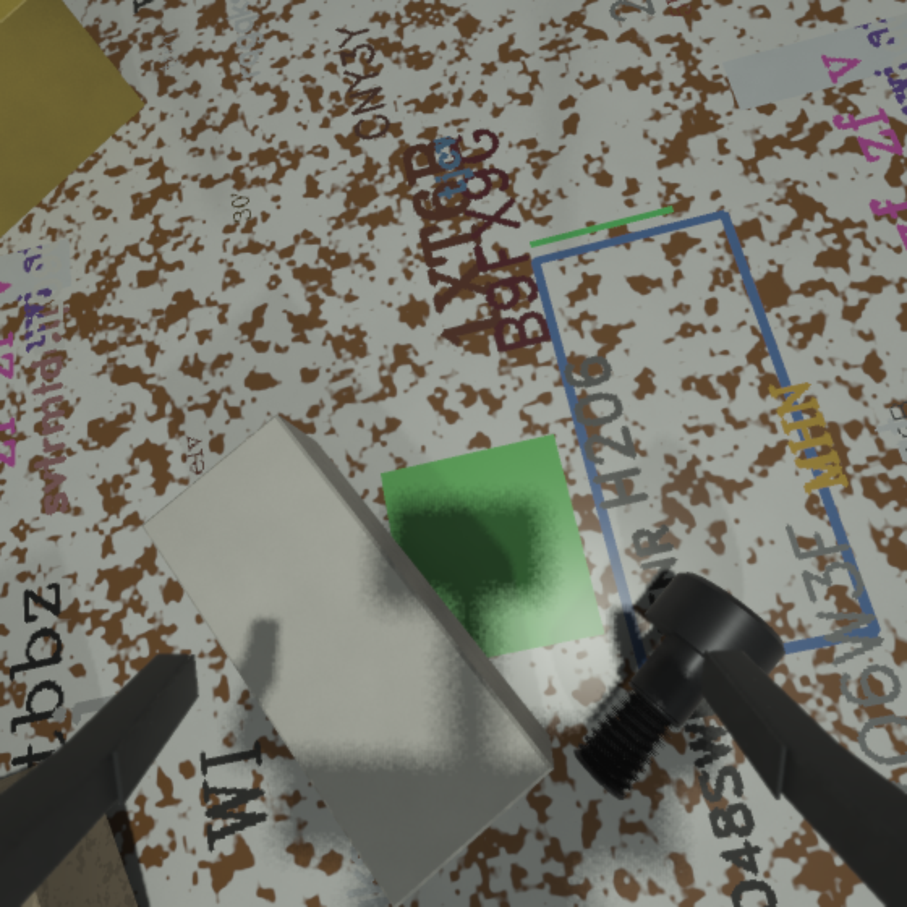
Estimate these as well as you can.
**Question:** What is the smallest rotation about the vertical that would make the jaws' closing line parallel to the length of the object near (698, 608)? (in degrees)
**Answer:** ~48 degrees

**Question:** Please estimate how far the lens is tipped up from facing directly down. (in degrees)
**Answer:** ~15 degrees

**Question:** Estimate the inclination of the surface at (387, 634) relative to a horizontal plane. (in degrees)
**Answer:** ~0 degrees

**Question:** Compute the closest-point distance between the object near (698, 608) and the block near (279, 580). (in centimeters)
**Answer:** ~0.7 cm

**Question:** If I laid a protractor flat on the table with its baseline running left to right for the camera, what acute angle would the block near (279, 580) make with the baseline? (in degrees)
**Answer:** ~50 degrees

